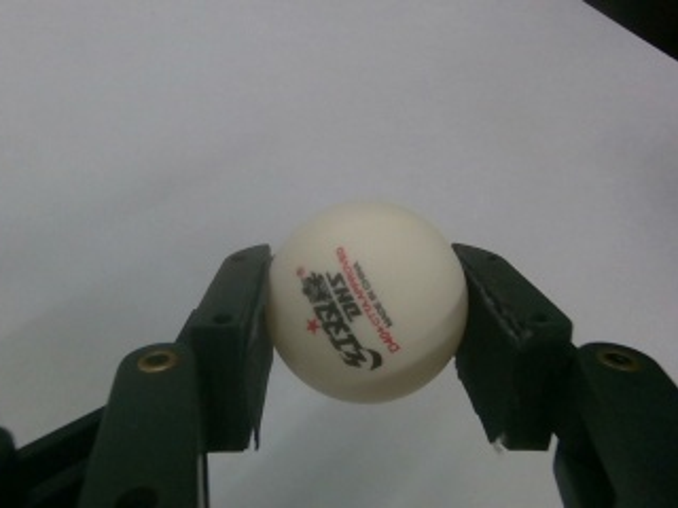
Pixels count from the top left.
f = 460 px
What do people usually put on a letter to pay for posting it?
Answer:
A postage stamp
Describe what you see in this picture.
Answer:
A white ping-pong ball with black and red printing is held between the two dark jaws of my gripper, in front of a plain pale surface.
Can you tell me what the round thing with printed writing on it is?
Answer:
It's a ping-pong ball.
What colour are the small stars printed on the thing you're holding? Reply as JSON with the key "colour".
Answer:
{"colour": "red"}
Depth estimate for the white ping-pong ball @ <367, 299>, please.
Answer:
Estimated at 7 centimeters.
